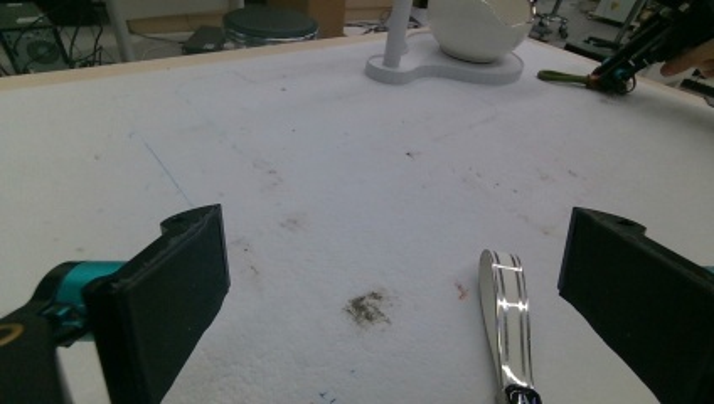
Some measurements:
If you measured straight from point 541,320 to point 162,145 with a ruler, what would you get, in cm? about 28.0 cm
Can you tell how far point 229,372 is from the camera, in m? about 0.155 m
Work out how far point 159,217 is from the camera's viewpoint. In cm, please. about 21.8 cm
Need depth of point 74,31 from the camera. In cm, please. about 206.7 cm
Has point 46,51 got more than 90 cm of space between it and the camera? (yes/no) yes
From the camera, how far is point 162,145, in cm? about 27.5 cm
